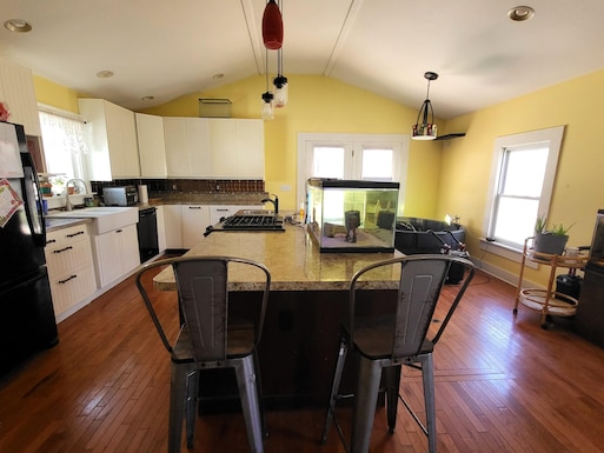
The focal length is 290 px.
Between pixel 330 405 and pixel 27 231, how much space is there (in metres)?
2.23

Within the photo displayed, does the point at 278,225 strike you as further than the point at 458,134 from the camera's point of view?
No

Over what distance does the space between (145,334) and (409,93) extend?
4.65 m

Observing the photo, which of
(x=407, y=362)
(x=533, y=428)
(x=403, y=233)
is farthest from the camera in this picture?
(x=403, y=233)

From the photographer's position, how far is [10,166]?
1.83 m

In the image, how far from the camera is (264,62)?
4.51 meters

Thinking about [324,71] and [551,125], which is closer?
[551,125]

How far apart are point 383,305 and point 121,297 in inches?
116

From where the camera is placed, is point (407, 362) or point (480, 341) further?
point (480, 341)

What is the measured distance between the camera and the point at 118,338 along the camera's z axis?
240 centimetres

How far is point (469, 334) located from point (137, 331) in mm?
2873

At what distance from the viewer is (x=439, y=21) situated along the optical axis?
266 cm

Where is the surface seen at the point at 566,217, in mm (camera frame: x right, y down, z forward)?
(2692, -90, 3018)

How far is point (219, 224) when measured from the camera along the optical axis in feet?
7.85

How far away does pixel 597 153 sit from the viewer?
8.92ft

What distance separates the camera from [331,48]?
12.9 ft

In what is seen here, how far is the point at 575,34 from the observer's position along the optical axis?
236 cm

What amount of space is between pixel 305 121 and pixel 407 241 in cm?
267

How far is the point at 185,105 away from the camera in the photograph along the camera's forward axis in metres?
4.96

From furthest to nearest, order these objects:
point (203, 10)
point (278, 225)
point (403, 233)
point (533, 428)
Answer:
point (403, 233)
point (203, 10)
point (278, 225)
point (533, 428)

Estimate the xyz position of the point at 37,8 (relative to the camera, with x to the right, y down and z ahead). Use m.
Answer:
(-1.96, -1.61, 2.22)

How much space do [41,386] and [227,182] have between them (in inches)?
147

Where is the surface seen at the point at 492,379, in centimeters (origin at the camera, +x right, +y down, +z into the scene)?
(129, 104, 197)
